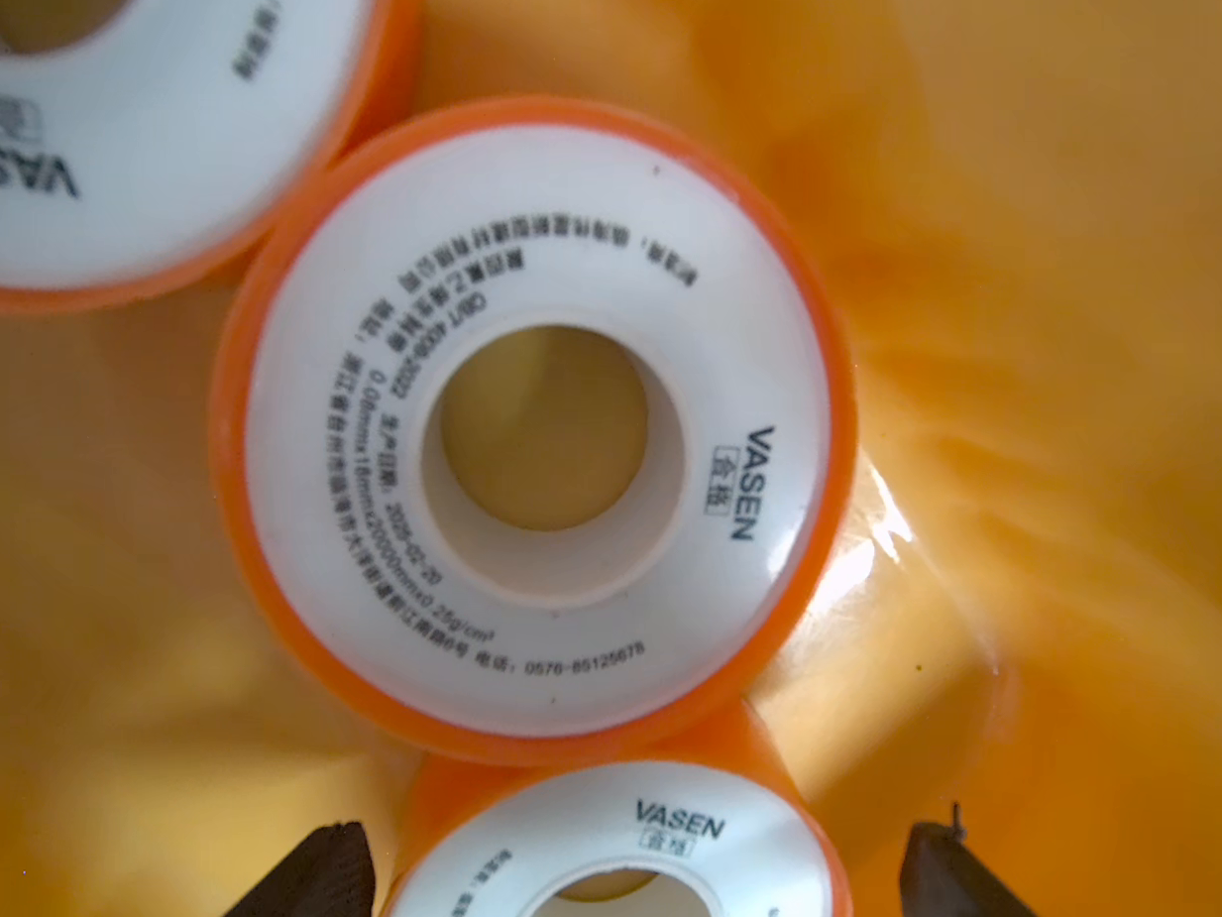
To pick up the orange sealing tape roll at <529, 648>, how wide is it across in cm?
6.8
